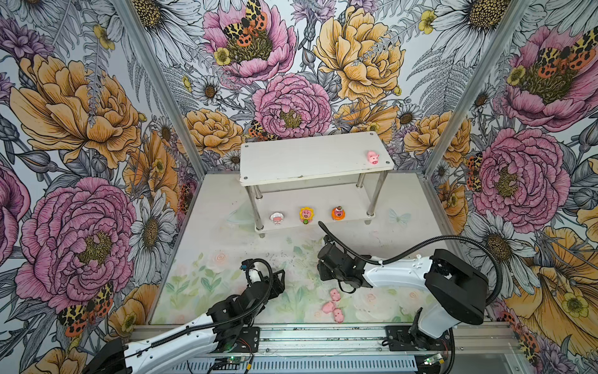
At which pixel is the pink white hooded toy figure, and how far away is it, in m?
(277, 217), 0.909 m
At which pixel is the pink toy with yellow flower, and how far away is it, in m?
(306, 214), 0.931 m
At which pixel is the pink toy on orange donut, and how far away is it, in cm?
(338, 213), 93.5 cm
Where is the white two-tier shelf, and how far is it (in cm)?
(338, 179), 121.1 cm
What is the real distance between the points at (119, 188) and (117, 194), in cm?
2.0
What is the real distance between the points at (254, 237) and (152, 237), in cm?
36.8
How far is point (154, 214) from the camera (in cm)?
87.9
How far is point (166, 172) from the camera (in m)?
0.946
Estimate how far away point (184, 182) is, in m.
1.093
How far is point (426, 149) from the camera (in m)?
1.179
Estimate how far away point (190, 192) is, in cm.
115.0
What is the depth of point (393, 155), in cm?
121.0
